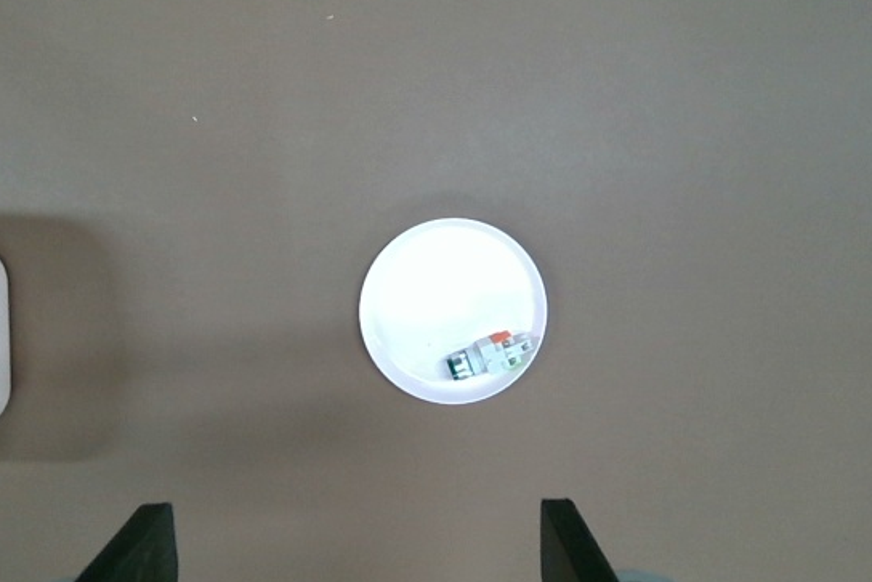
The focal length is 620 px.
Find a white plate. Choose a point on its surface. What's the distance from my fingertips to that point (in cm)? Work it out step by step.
Where the fingertips would meet: at (358, 512), depth: about 16.4 cm
White plate: at (454, 282), depth: about 62.2 cm
Forward = object depth - fingertip depth = 62.2 - 16.4 = 45.8 cm
Right of the fingertips: about 6.5 cm
Down from the fingertips: about -6.3 cm
Straight-line distance = sqrt(forward^2 + right^2 + down^2) = sqrt(45.8^2 + 6.5^2 + (-6.3)^2) = 46.7 cm
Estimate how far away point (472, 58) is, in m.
0.608
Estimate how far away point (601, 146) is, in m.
0.613
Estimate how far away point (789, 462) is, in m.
0.638
